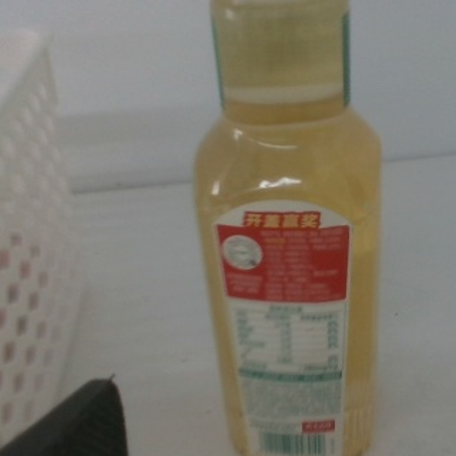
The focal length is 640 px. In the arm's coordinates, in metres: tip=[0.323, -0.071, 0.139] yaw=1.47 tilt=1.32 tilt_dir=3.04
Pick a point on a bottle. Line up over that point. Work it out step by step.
Bottle: pixel (291, 271)
Spot straight below the gripper: below the image
Error right in the image ~ -0.005 m
Error up in the image ~ 0.079 m
Image right, in the arm's axes = (cos(yaw), sin(yaw)) = (cos(1.47), sin(1.47)) = (0.101, 0.995)
Image up, in the arm's axes = (-sin(yaw), cos(yaw)) = (-0.995, 0.101)
Move = error right * image right + error up * image up = -0.005 * (0.101, 0.995) + 0.079 * (-0.995, 0.101) = (-0.079, 0.003) m
Target = tip + move = (0.323, -0.071) + (-0.079, 0.003) = (0.244, -0.068) m
Distance to move = sqrt((-0.079)**2 + 0.003**2) = 0.079 m
Lined up before moving (within 0.02 m)? 0.079 >= 0.02, so no
